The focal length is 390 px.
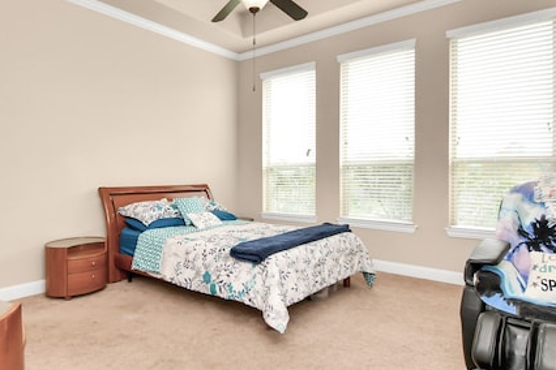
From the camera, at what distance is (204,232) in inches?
153

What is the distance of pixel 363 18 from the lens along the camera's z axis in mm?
4866

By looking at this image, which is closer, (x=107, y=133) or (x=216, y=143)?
(x=107, y=133)

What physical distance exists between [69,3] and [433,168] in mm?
4292

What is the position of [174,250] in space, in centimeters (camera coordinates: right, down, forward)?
(-98, 61, 353)

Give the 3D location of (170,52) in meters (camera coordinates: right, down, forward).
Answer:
(-1.44, -1.75, 4.94)

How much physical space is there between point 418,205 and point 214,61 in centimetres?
340

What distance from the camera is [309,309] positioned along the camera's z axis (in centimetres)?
347

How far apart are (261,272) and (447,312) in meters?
1.72

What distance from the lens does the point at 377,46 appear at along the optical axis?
4807 mm

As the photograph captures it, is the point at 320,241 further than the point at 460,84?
No

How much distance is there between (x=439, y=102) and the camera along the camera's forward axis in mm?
4462

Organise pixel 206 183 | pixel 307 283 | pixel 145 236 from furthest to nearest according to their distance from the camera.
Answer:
pixel 206 183 > pixel 145 236 > pixel 307 283

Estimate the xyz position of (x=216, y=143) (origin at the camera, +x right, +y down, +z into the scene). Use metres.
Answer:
(-0.96, -0.62, 5.76)

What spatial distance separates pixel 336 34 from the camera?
511cm

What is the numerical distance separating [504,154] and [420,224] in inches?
42.4

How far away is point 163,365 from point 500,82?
4.02 m

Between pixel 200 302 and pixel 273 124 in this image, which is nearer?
pixel 200 302

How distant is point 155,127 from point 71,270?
81.9 inches

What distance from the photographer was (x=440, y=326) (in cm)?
325

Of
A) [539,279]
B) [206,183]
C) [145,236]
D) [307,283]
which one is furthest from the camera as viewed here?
[206,183]

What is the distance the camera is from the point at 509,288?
2325 millimetres

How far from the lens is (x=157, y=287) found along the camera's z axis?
155 inches
